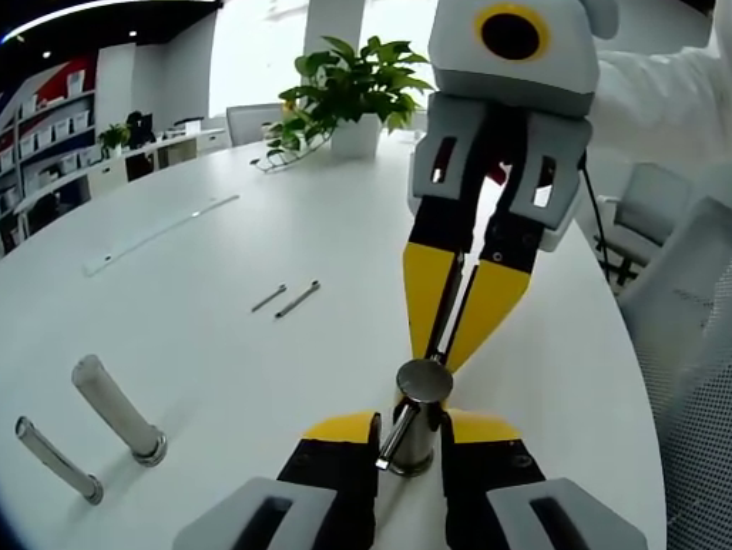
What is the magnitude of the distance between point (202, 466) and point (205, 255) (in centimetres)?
23.7

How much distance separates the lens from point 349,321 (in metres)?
0.220

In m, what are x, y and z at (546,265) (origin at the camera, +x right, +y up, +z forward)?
(0.208, 0.012, 0.306)

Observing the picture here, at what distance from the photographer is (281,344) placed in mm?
198

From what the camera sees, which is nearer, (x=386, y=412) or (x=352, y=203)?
(x=386, y=412)

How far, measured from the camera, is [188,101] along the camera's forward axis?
3.385 m

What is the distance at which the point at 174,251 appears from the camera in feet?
1.016

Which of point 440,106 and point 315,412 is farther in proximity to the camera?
point 315,412

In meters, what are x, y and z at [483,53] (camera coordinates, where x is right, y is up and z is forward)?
(0.043, 0.089, 0.089)

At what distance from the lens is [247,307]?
0.754 feet

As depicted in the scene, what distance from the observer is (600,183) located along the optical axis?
63.70 inches

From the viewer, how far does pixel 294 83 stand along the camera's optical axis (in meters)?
2.597

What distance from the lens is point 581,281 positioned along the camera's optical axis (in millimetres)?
277

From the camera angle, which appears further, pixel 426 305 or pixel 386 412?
pixel 386 412

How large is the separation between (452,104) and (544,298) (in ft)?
0.678

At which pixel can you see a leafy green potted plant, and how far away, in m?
(351, 83), 0.652 m

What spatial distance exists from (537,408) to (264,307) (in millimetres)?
210

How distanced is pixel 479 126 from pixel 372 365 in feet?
0.489
